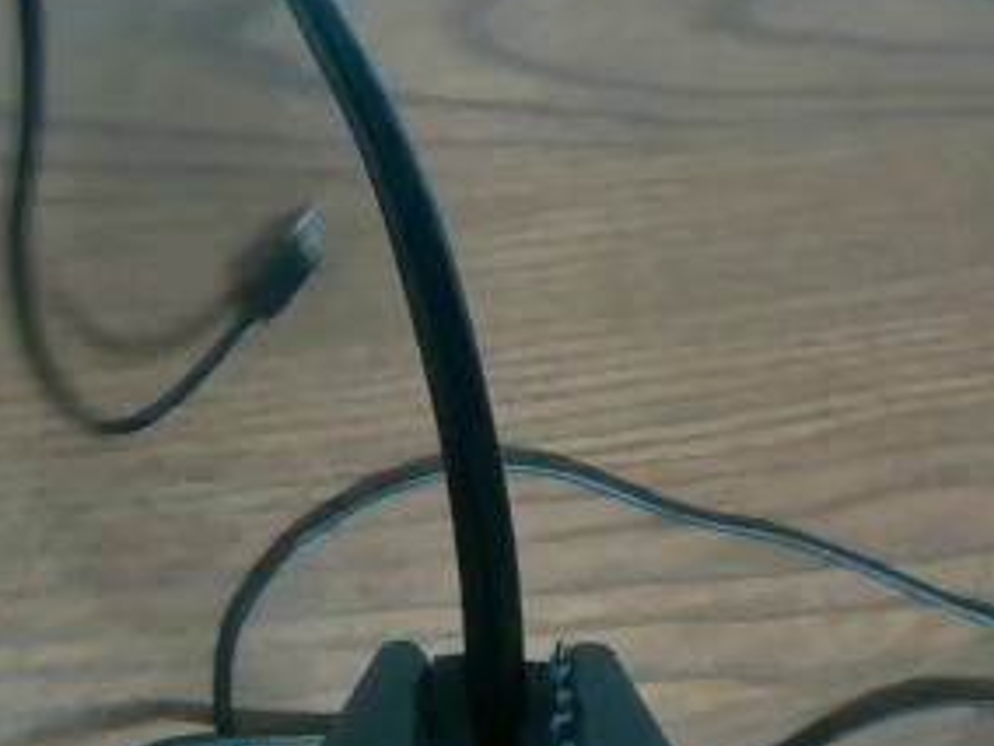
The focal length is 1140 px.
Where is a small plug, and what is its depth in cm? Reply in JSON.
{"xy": [288, 253], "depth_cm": 36.5}
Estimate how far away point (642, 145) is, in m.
0.417
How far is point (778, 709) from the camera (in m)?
0.363
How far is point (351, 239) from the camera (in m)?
0.373
